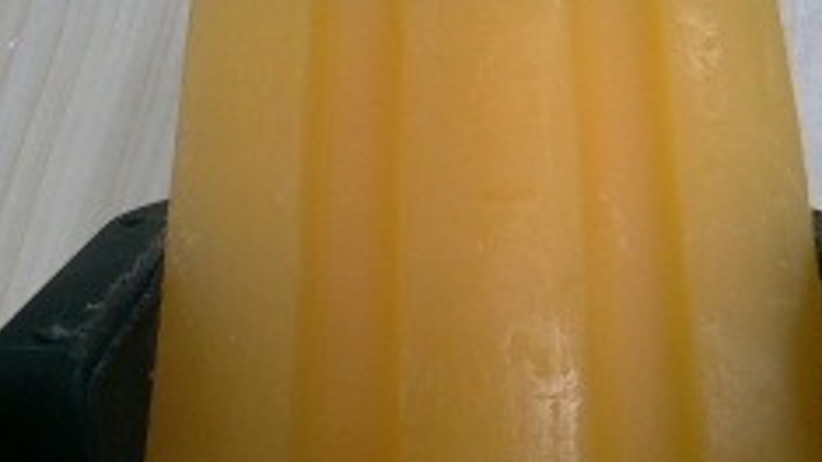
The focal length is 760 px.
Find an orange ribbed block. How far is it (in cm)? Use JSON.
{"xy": [494, 397], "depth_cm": 7.2}
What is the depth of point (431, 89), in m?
0.080
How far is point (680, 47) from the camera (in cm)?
8.1
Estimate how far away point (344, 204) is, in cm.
7.8
